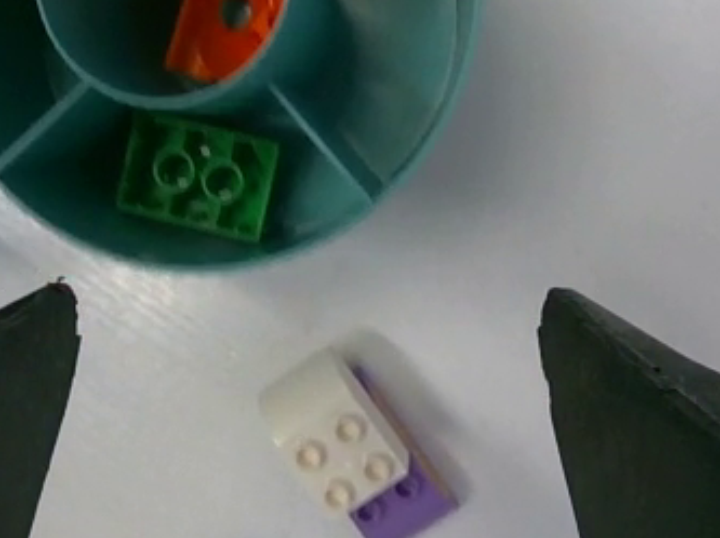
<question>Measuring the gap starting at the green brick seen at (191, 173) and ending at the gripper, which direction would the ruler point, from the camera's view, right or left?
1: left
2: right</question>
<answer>2: right</answer>
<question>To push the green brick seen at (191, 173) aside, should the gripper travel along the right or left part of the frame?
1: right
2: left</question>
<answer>2: left</answer>
